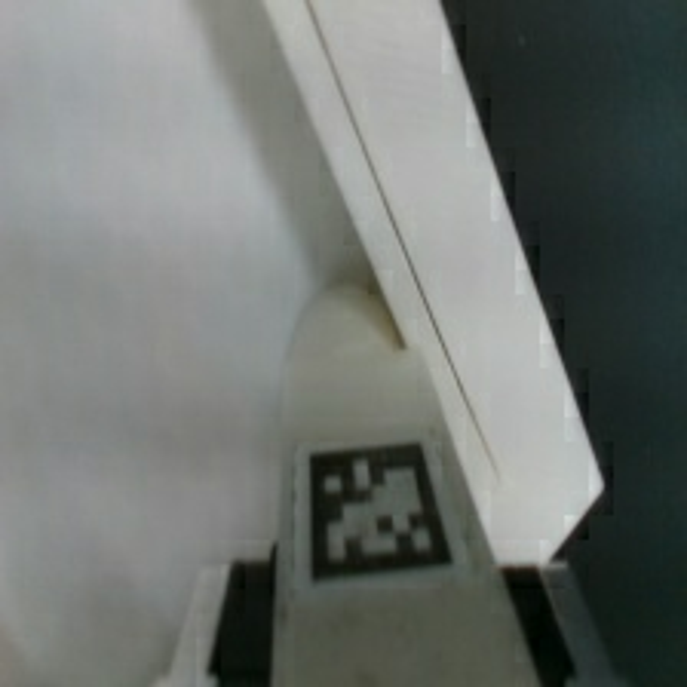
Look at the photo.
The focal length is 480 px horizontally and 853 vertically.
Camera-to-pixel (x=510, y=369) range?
11.3 cm
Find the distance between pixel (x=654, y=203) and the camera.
14.0 cm
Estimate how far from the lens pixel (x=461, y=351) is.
11.1 cm
